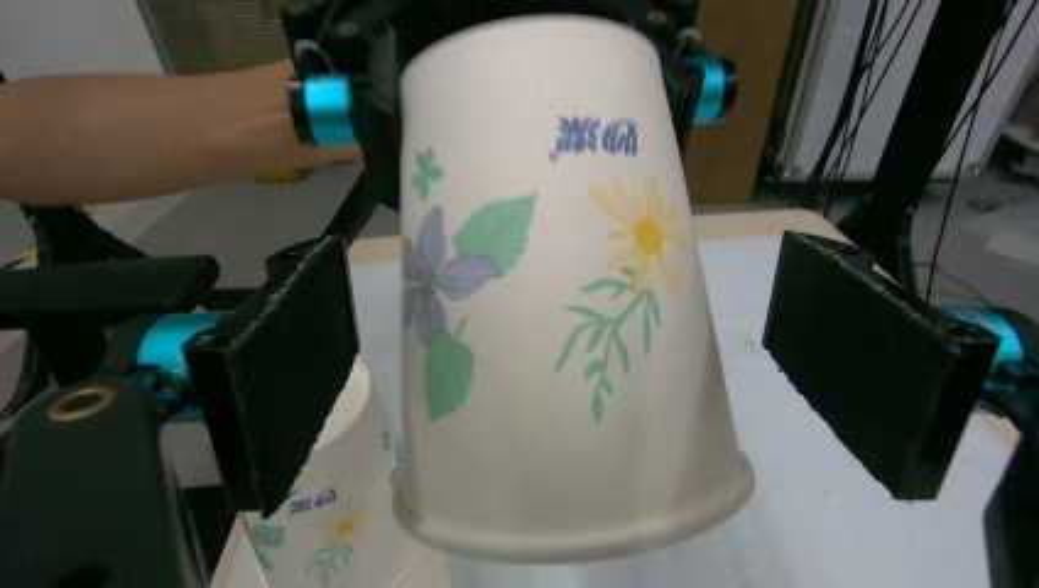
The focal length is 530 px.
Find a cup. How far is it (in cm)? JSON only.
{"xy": [574, 461], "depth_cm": 7.9}
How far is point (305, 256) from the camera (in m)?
0.089
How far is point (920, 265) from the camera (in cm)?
168.4
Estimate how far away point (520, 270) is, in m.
0.083
